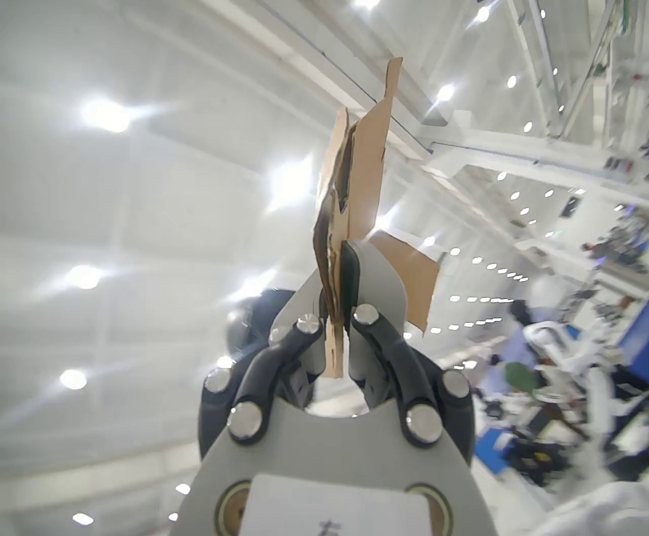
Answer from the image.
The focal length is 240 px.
**Question:** Roughly how much farther back than point (131, 489) is point (455, 24)?
**Answer:** 0.47 m

**Question:** Find the distance between point (218, 281) and the camera.
**Answer:** 3.40 m

**Question:** Say the depth of point (138, 476).
**Answer:** 3.16 m

**Question:** Can you tell how far point (179, 315) is from the camera?
**Answer:** 3.23 m

**Question:** From the viewpoint of this shot, is point (156, 333) under 7 m away?
**Answer:** Yes

**Question:** What depth would a depth sensor at the camera report for point (406, 39)?
**Answer:** 3.32 m

